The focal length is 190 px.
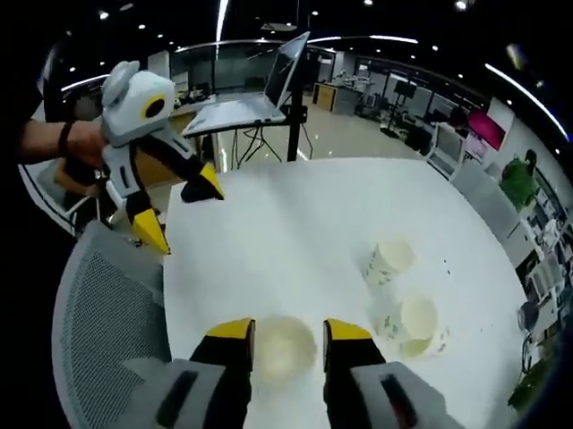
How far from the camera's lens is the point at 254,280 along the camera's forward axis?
0.984 feet

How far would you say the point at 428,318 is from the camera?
186 millimetres

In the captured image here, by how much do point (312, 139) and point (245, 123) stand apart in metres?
2.32

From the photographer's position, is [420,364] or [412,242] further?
[412,242]

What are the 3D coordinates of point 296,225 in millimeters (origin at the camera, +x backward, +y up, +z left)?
(-388, 6, -19)

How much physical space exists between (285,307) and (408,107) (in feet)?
16.54

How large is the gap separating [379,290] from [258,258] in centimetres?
22.9

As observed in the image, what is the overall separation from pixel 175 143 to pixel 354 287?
35.2cm

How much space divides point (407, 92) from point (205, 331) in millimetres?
4258

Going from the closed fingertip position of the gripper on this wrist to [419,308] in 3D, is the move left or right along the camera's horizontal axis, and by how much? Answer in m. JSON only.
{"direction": "right", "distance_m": 0.172}

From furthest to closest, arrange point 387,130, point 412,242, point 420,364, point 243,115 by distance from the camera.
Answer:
point 387,130 → point 243,115 → point 412,242 → point 420,364

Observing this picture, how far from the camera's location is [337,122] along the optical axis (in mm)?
3277

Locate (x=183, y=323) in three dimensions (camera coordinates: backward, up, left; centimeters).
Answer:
(-23.3, -14.7, 16.1)

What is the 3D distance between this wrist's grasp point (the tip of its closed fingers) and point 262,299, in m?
0.17

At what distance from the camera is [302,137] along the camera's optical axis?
251.3cm

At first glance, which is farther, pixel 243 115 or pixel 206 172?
pixel 243 115

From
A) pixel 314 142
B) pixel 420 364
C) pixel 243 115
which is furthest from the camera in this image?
pixel 314 142

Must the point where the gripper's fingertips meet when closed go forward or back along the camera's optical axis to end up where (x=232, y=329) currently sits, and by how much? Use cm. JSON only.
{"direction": "back", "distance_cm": 3.5}

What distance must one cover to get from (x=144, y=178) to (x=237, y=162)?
103.3 centimetres

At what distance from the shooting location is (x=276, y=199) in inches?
17.19

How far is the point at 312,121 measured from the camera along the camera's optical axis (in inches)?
123.41

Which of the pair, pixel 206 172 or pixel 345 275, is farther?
pixel 345 275

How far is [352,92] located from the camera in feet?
11.14

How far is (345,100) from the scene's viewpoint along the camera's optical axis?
11.563 feet

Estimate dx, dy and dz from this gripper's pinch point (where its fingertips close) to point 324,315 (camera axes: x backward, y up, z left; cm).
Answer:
(-14.1, -8.2, -4.6)

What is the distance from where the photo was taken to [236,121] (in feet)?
1.30

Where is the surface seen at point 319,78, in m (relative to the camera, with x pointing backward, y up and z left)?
(-4.234, 4.532, -0.942)
